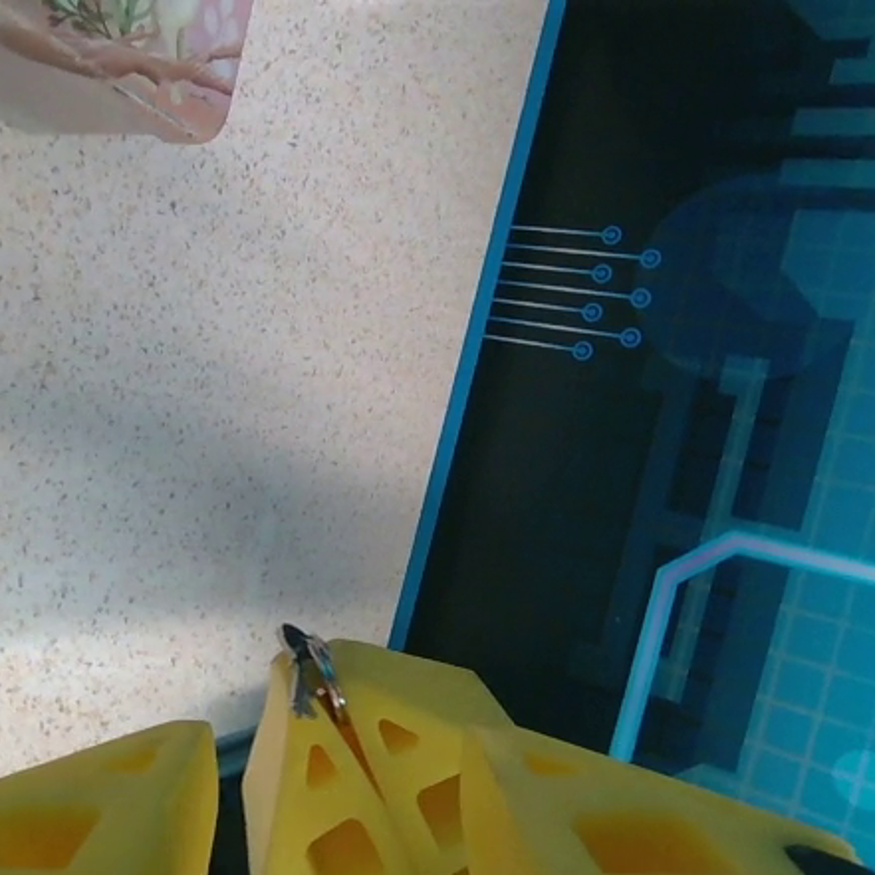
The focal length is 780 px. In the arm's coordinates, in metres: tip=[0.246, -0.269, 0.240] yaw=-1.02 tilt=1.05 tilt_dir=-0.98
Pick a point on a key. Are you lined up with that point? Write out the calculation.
Key: pixel (312, 669)
Spot straight below the gripper: left of the picture
Gap right in the picture ≈ 0.023 m
Gap up in the picture ≈ -0.009 m
Picture right, in the arm's axes = (cos(yaw), sin(yaw)) = (cos(-1.02), sin(-1.02)) = (0.523, -0.852)
Picture up, in the arm's axes = (-sin(yaw), cos(yaw)) = (0.852, 0.523)
Move = gap right × picture right + gap up × picture up = 0.023 × (0.523, -0.852) + (-0.009) × (0.852, 0.523) = (0.004, -0.024) m
Goal = tip + move = (0.246, -0.269) + (0.004, -0.024) = (0.250, -0.293) m
Distance to move = √(0.004² + (-0.024)²) = 0.024 m
Lined up (within 0.02 m)? 0.024 ≥ 0.02, so no
